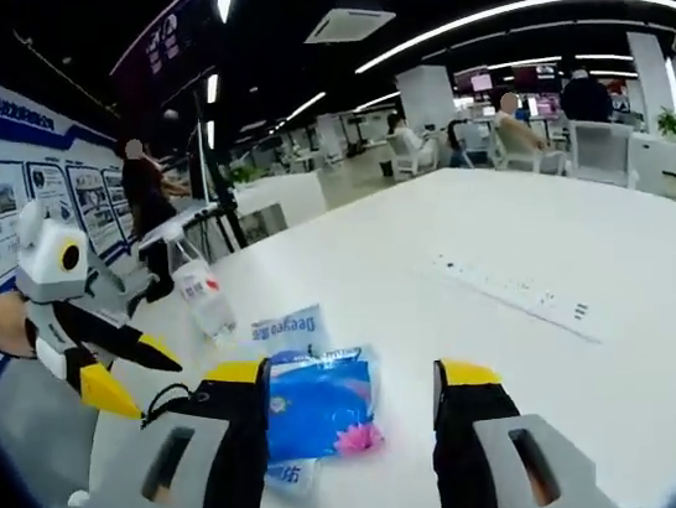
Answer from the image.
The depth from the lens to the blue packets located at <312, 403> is 0.2 m.
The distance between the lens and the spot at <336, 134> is 5.4 m.
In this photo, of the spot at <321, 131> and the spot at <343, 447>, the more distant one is the spot at <321, 131>.
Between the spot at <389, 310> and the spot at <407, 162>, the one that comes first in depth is the spot at <389, 310>.
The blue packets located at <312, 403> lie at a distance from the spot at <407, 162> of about 3.2 m.
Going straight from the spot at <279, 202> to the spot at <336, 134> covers 4.0 m.
